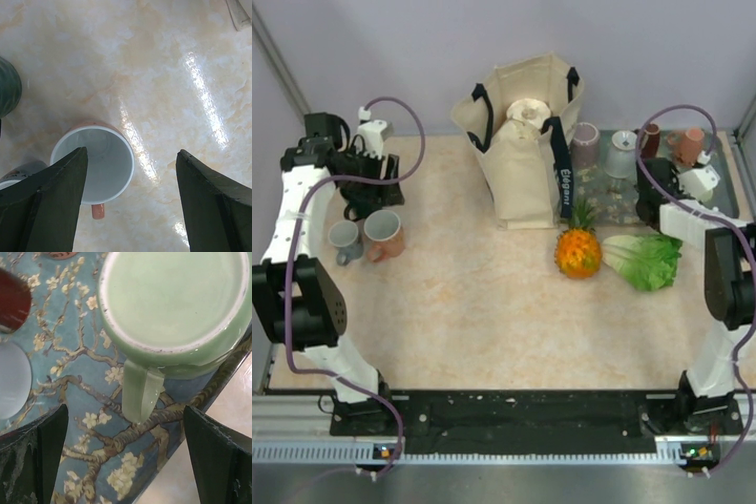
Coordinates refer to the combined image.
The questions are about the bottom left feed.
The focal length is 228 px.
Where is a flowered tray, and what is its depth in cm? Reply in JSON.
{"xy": [67, 357], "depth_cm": 22.8}
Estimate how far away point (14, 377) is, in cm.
22.5
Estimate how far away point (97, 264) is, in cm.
22.3
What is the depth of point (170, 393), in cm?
19.3
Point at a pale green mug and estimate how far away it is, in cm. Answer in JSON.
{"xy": [177, 299], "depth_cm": 10.9}
